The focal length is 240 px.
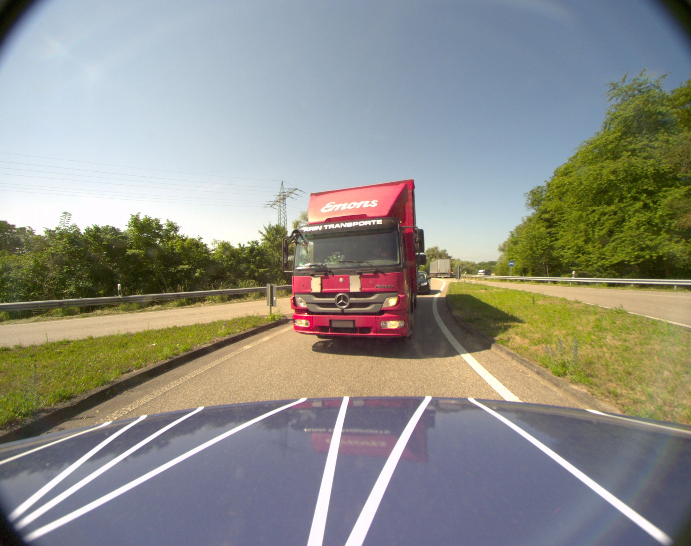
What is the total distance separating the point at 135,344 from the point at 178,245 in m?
15.5

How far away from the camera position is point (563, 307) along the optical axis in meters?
8.69

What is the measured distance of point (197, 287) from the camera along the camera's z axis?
1990cm

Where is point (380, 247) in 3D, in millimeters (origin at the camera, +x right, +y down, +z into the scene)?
(736, -621, 5387)

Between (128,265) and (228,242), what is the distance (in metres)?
7.03

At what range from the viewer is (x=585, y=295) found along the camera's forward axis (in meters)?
13.2

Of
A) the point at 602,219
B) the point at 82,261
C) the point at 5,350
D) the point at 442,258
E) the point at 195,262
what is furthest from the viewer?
the point at 442,258

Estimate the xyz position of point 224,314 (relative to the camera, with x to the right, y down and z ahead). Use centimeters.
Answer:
(-528, 168, 1049)

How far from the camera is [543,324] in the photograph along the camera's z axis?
632 centimetres

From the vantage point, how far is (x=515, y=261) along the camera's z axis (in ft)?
114

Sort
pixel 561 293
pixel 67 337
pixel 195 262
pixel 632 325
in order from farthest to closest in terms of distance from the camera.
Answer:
1. pixel 195 262
2. pixel 561 293
3. pixel 67 337
4. pixel 632 325

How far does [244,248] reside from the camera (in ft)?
81.0

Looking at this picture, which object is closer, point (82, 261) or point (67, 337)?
point (67, 337)

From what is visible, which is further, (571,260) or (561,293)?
(571,260)

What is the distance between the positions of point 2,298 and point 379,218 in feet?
80.4

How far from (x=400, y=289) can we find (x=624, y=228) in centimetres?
2652

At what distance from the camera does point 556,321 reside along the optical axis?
6677mm

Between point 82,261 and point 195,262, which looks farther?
point 195,262

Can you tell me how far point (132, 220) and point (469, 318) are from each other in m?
19.7

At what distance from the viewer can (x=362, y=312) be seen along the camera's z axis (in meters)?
4.10

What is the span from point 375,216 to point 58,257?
847 inches

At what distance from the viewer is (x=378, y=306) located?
13.3 ft

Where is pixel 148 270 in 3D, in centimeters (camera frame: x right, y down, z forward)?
(-1387, -38, 1693)
